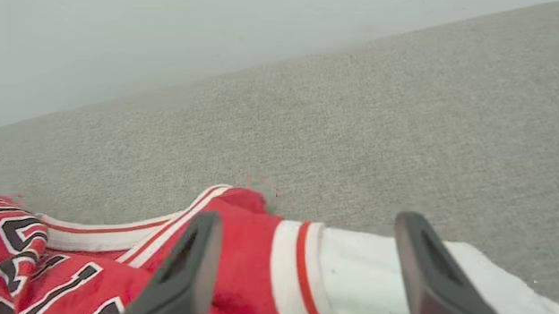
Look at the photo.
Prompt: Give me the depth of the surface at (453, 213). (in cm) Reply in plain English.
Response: Looking through the camera, the surface at (453, 213) is about 22.5 centimeters away.

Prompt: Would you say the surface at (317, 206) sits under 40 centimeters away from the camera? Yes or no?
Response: yes

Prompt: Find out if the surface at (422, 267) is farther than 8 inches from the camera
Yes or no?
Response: no

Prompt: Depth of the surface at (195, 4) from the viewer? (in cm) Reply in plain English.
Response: The surface at (195, 4) appears at a camera distance of 57.0 centimeters.

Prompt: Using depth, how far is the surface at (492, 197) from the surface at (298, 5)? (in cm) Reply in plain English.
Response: The surface at (492, 197) and the surface at (298, 5) sit about 41.3 centimeters from each other.

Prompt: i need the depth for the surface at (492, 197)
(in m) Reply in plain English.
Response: The surface at (492, 197) is at a depth of 0.227 meters.

